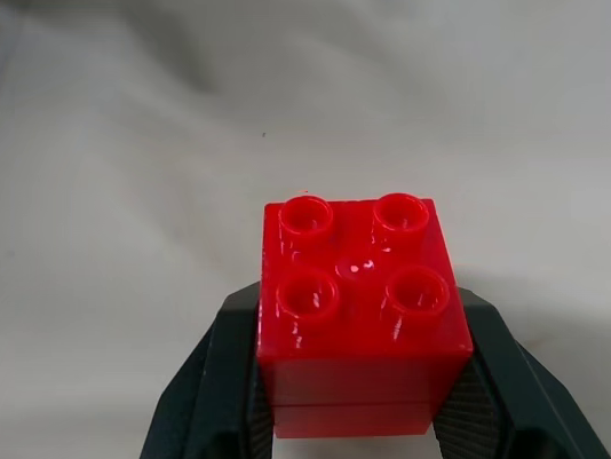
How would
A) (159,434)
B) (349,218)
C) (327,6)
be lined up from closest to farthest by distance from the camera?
(159,434) < (349,218) < (327,6)

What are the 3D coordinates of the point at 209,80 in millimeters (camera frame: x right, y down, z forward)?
(-36, -56, 171)

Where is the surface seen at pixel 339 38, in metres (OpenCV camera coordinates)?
(0.013, -0.076, 0.182)

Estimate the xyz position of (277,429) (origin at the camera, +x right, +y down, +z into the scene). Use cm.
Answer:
(-0.5, 3.7, 8.1)

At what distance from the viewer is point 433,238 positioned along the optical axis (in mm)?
76

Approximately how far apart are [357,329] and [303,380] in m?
0.012

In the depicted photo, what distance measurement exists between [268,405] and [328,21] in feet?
0.530

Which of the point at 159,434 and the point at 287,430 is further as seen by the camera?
the point at 287,430

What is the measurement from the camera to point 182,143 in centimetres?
15.5

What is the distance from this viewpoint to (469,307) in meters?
0.076

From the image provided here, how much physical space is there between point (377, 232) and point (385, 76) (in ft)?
0.387

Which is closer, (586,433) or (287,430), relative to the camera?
(586,433)

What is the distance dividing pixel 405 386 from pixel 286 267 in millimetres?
27

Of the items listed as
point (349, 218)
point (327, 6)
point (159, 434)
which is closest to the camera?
point (159, 434)

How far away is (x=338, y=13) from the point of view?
0.188 metres

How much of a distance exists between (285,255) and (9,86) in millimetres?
164

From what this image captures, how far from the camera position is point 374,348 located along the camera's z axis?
2.50 inches

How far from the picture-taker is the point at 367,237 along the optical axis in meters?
0.076

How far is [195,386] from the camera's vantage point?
0.062 meters

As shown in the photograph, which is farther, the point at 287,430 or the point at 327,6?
the point at 327,6

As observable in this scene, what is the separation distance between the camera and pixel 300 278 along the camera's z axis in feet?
0.222

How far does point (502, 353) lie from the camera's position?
0.066 meters

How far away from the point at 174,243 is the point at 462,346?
95 millimetres
